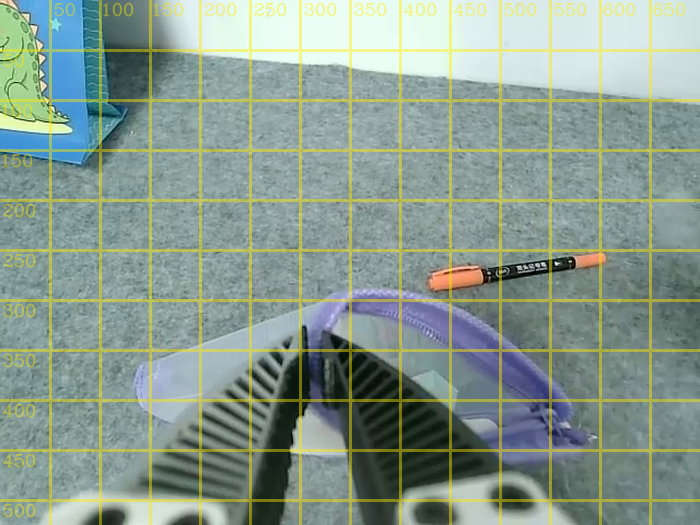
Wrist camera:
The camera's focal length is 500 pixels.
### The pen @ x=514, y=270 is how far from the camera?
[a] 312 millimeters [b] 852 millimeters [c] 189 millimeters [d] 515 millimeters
[a] 312 millimeters

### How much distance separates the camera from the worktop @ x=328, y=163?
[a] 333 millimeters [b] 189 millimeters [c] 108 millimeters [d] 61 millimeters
[a] 333 millimeters

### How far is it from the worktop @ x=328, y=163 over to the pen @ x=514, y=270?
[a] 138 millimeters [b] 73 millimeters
[a] 138 millimeters

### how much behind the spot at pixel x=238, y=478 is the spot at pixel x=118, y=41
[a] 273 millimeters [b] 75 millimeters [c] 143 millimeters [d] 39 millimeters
[a] 273 millimeters

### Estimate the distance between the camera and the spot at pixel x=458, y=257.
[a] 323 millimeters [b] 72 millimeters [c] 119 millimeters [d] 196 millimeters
[a] 323 millimeters

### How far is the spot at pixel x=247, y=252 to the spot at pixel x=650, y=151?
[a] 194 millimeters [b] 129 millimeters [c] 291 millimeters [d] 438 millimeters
[c] 291 millimeters

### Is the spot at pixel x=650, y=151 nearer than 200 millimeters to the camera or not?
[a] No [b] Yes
[a] No

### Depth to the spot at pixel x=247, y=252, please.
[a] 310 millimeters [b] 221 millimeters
[a] 310 millimeters

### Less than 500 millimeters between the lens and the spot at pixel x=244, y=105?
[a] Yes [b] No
[a] Yes

